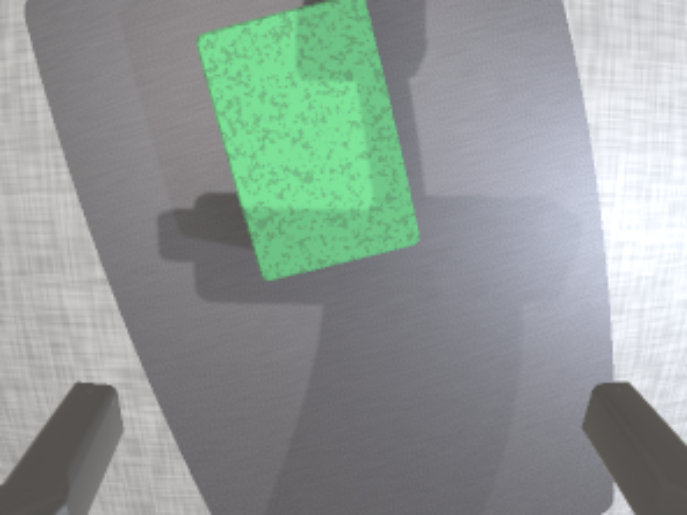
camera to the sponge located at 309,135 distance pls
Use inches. roughly 9.3 in
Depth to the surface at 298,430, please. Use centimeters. roughly 32.5 cm
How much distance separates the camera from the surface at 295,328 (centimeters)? roughly 30.5 cm
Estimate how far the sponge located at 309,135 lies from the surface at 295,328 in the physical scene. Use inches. roughly 4.4 in
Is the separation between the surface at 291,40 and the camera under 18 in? yes
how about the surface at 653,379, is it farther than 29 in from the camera no
